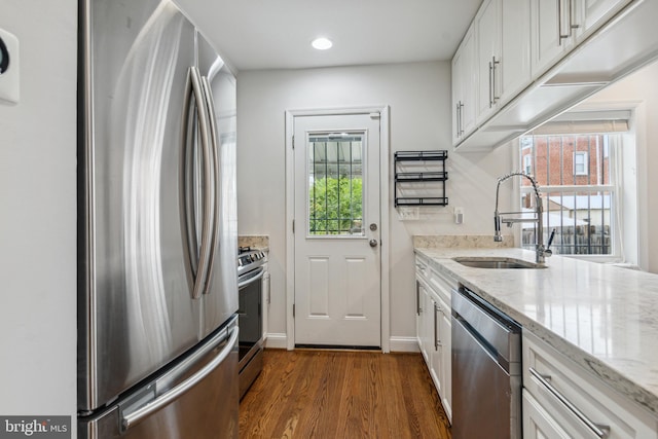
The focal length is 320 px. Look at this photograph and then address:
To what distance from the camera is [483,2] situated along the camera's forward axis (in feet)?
6.57

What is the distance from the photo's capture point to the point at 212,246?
1.05 metres

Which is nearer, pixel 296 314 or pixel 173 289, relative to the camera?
pixel 173 289

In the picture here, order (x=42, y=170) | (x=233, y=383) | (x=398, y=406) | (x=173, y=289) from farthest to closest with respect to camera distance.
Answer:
(x=398, y=406), (x=233, y=383), (x=173, y=289), (x=42, y=170)

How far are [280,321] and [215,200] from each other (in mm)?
2132

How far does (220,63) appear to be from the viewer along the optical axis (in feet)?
4.11

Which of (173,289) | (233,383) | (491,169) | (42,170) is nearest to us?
(42,170)

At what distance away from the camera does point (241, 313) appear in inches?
83.3

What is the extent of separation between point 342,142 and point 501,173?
139cm

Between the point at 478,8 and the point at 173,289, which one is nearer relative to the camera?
the point at 173,289

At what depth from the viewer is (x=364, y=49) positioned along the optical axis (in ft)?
8.69

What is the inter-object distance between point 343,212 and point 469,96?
1.35 m

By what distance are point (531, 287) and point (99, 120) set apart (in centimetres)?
142

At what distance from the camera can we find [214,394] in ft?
3.79

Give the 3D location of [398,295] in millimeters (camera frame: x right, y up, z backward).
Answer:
(617, -676, -2859)

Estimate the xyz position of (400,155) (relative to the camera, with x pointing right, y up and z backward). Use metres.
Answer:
(0.63, 0.56, -2.82)

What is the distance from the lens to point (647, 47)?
1121 mm

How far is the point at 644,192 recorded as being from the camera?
2260 millimetres

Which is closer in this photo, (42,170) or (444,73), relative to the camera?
(42,170)

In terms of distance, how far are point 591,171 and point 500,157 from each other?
2.14ft

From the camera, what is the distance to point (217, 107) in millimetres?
1202

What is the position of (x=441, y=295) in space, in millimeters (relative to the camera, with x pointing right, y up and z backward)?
(653, -441, -1865)

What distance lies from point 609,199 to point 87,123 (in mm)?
3208
